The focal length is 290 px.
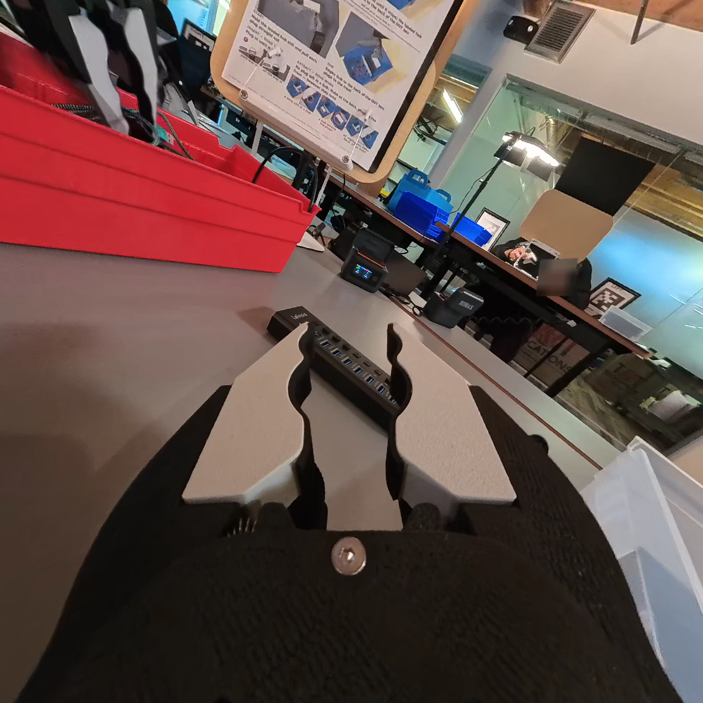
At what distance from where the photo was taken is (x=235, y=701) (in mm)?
37

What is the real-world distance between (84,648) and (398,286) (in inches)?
26.64

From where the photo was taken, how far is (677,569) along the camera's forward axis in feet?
0.438

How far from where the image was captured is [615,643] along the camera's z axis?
4.4cm

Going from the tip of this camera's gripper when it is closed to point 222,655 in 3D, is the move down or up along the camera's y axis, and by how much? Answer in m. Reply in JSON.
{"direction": "down", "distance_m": 0.055}

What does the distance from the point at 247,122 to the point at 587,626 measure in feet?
10.639

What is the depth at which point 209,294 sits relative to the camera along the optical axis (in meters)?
0.296

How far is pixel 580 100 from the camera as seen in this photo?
290.7 centimetres

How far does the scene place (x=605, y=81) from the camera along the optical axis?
9.133 feet

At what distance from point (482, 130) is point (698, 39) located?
1.684 meters

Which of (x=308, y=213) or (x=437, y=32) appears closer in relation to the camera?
(x=308, y=213)

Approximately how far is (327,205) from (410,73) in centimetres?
210.8

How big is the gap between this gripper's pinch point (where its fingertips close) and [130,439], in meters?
0.131

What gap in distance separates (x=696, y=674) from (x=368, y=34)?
74.6 centimetres

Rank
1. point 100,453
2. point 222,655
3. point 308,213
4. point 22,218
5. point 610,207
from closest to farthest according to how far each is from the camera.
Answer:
point 222,655, point 100,453, point 22,218, point 308,213, point 610,207

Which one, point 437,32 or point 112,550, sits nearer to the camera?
point 112,550

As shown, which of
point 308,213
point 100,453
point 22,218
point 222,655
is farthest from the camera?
point 308,213

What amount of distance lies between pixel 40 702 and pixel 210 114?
5035mm

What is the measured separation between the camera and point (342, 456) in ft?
0.713

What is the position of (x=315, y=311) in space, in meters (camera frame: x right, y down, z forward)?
(-0.046, -0.052, 0.382)

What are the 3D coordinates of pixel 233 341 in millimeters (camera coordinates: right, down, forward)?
(-103, -8, 256)

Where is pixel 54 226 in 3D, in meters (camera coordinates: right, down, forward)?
(-0.224, -0.094, 0.223)

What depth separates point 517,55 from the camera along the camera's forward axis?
10.220 ft

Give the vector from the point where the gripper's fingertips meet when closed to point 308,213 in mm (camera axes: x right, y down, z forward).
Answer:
(-54, -157, 213)

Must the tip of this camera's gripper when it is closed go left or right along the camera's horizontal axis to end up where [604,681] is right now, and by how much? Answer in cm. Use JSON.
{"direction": "right", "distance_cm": 3.3}

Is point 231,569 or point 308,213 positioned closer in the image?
point 231,569

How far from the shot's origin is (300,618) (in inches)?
1.71
